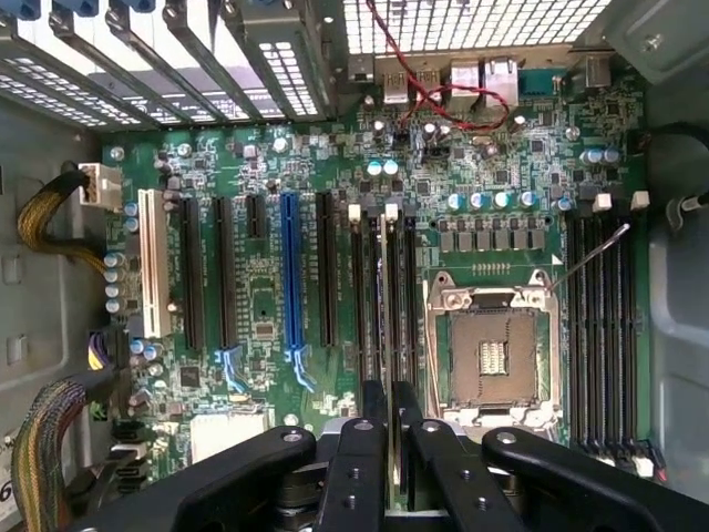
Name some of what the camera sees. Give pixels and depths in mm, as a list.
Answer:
- silver square processor socket (492, 354): 256 mm

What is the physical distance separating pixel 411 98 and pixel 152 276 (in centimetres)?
18.0

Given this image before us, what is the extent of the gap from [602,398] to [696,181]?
0.13 m

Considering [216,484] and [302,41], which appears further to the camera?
[302,41]

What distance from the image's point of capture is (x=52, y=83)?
0.630ft

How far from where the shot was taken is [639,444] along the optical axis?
24.8cm

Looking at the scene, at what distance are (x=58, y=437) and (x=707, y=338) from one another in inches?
12.10

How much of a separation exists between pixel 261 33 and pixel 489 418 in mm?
228

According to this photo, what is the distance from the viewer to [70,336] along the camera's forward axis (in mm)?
242

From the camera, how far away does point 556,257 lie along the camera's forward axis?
25.4 cm

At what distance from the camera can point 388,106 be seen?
247 mm

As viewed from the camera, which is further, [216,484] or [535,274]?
[535,274]

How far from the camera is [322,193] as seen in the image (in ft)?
0.83

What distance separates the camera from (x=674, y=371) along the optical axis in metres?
0.23

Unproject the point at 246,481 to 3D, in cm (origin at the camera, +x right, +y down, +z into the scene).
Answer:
(-2.2, 4.3, 8.9)

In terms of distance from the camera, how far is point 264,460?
93 mm

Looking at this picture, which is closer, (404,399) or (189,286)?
(404,399)

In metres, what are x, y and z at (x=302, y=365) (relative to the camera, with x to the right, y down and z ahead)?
(-0.030, 0.055, 0.255)
